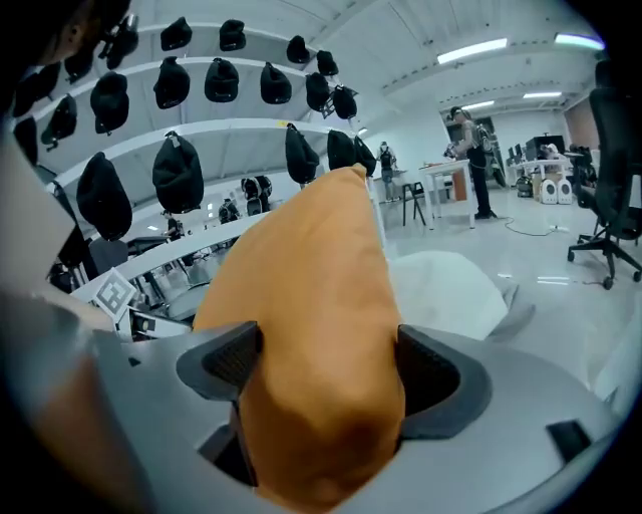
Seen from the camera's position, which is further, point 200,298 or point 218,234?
point 200,298

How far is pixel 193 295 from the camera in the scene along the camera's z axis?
56.9 centimetres

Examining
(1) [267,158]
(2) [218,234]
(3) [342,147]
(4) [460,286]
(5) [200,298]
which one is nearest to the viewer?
(4) [460,286]

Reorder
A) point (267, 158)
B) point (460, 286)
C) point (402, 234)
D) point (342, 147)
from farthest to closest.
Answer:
point (402, 234) > point (267, 158) > point (342, 147) > point (460, 286)

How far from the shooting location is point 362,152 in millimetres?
861

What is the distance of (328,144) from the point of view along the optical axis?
0.704 meters

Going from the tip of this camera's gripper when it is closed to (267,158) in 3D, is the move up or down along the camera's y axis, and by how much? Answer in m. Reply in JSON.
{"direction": "up", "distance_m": 0.650}

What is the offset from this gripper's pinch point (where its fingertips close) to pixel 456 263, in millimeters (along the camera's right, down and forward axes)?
(166, -38, 40)

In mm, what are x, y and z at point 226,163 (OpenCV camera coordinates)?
(-551, -503, 716)

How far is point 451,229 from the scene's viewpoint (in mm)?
1510

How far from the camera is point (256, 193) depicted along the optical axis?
2.765 meters

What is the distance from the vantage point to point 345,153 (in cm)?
68.9

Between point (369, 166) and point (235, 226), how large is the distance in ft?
2.820

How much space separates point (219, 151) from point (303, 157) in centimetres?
42.8

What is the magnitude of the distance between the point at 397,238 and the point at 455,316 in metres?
1.859

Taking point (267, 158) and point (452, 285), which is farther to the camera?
point (267, 158)

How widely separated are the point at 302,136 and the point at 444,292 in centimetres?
71.4

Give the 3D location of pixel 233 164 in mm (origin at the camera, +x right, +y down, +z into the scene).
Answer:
(-536, -522, 765)

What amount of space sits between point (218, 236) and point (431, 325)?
0.562 meters

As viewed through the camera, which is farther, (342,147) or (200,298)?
(342,147)

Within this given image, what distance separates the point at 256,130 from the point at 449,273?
746mm

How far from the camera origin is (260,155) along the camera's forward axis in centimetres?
77.8

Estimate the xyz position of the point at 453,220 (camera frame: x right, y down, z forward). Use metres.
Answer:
(1.902, -0.446, 1.788)

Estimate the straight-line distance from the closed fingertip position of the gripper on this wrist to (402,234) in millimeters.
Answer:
2092

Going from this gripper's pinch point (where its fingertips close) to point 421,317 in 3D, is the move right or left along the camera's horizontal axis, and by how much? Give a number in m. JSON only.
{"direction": "right", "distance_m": 0.116}

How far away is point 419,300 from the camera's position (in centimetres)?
14.8

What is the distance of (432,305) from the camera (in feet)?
0.456
